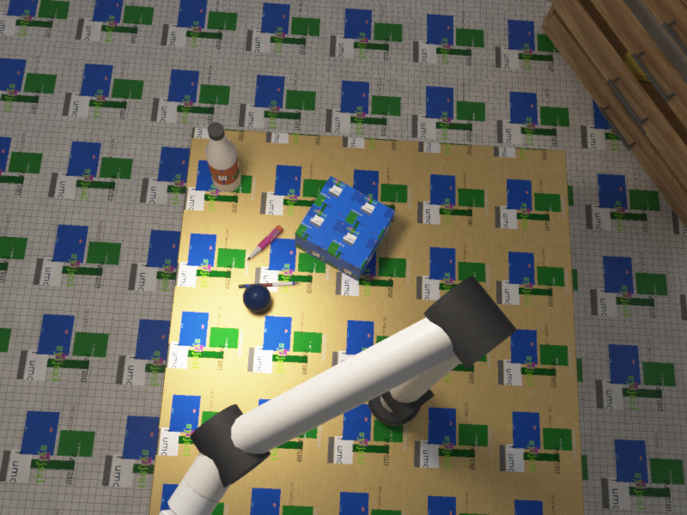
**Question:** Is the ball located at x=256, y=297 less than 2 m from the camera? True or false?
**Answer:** True

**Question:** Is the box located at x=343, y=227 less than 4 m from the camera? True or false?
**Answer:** True

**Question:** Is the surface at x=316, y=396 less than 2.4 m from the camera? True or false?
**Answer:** True

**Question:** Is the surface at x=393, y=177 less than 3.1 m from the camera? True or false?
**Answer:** True

